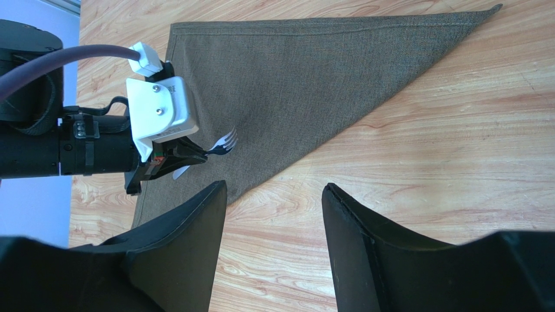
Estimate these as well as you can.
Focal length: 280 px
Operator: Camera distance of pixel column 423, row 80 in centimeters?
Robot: It's about 26.5 cm away.
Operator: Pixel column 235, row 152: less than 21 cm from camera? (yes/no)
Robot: No
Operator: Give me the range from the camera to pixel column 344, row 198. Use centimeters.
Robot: Its depth is about 11.2 cm.
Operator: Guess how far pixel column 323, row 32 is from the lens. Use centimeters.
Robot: Close to 33.0 cm.
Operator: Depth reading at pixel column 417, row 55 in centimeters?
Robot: I'd say 26.9 cm.
